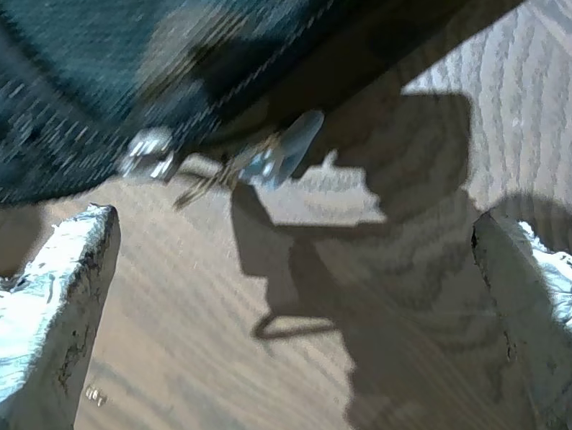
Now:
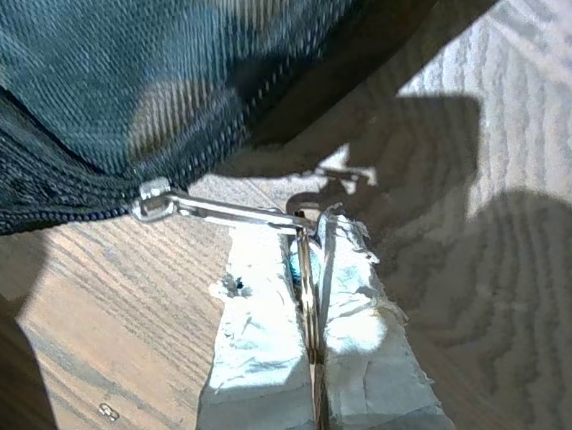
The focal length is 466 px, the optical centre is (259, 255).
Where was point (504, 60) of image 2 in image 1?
[547, 57]
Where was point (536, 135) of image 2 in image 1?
[571, 140]
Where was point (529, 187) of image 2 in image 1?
[557, 194]
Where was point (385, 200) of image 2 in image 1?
[405, 196]
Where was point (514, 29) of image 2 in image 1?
[561, 25]
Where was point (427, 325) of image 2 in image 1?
[437, 329]
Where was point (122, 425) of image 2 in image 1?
[109, 409]
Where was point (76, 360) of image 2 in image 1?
hidden
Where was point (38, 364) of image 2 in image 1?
hidden
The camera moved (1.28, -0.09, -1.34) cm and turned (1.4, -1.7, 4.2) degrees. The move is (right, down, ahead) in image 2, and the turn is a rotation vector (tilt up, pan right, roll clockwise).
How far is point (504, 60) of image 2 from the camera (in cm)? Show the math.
In image 1: (547, 57)
Lens distortion: small
Corrected for the turn = (547, 57) rotated by (-1.4, 1.7, -4.2) degrees = (548, 46)
Disparity in x = 548 − 504 = 44 px
Pixels from centre = 548 − 259 = 289 px
Depth = (focal length × move right − pixels from centre × move ahead) ÷ disparity = (466 × 1.28 − 289 × (-1.34)) ÷ 44 = (596.48 − (-387.26)) ÷ 44 = 983.74 ÷ 44 = 22.4 cm
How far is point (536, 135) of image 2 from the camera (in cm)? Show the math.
In image 1: (571, 140)
Lens distortion: small
Corrected for the turn = (571, 140) rotated by (-1.4, 1.7, -4.2) degrees = (580, 126)
Disparity in x = 580 − 536 = 44 px
Pixels from centre = 580 − 259 = 321 px
Depth = (focal length × move right − pixels from centre × move ahead) ÷ disparity = (466 × 1.28 − 321 × (-1.34)) ÷ 44 = (596.48 − (-430.14)) ÷ 44 = 1026.62 ÷ 44 = 23.3 cm
